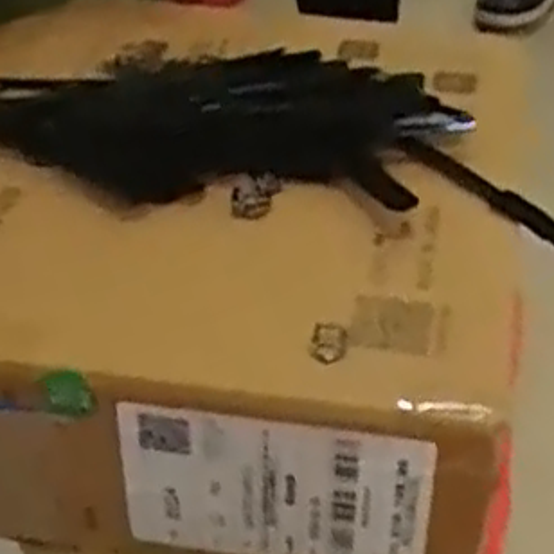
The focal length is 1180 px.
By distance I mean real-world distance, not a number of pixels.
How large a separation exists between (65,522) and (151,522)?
0.049 meters

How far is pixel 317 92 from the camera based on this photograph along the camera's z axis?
725 mm

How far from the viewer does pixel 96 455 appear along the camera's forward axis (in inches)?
23.08

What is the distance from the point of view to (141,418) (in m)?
0.562

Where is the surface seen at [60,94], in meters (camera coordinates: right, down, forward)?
(-0.132, -0.112, 0.736)

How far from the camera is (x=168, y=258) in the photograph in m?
0.618

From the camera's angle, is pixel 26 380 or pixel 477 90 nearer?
pixel 26 380

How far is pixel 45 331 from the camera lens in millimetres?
581

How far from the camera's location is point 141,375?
0.560 metres

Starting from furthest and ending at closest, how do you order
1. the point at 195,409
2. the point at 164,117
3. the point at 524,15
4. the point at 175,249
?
the point at 524,15
the point at 164,117
the point at 175,249
the point at 195,409

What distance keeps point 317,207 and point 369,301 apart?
0.074 metres

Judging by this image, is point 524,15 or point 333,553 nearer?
point 333,553

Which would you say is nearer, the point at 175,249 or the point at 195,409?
the point at 195,409

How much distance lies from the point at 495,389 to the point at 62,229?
24.0 cm

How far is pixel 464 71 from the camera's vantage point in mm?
767

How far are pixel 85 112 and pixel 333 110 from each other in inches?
5.87

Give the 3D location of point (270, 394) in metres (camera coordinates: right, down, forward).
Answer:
(-0.003, 0.055, 0.547)

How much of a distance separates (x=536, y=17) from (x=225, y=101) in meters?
0.900

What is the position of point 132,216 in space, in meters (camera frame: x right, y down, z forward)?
(-0.080, -0.033, 0.659)

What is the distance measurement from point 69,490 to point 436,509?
0.185 metres

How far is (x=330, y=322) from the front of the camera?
1.885 feet

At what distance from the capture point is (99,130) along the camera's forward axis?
27.49 inches

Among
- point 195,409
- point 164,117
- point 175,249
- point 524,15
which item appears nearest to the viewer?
point 195,409
